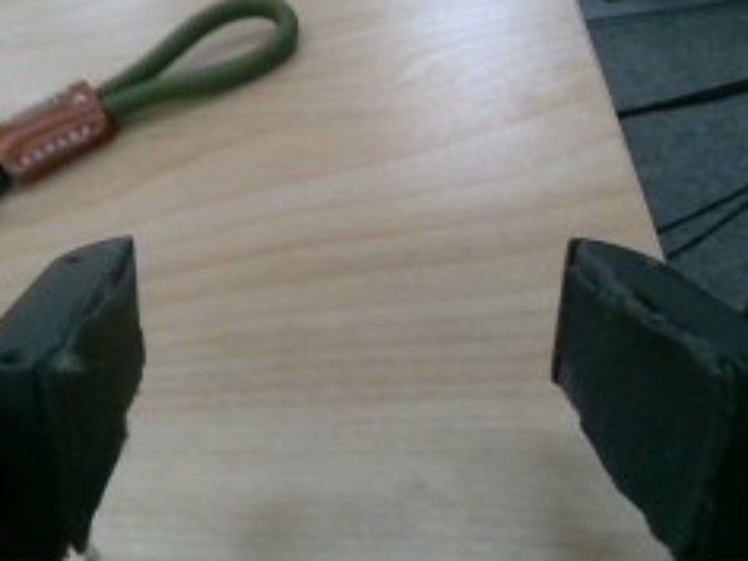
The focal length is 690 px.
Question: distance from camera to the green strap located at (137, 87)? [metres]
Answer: The green strap located at (137, 87) sits about 0.206 m away.

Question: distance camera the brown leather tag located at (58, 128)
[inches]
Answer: About 7.8 in from the camera.

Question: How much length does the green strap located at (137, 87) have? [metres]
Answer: Roughly 0.066 m at its longest.

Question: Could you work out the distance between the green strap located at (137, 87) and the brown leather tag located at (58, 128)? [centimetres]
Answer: That's roughly 2.6 cm.

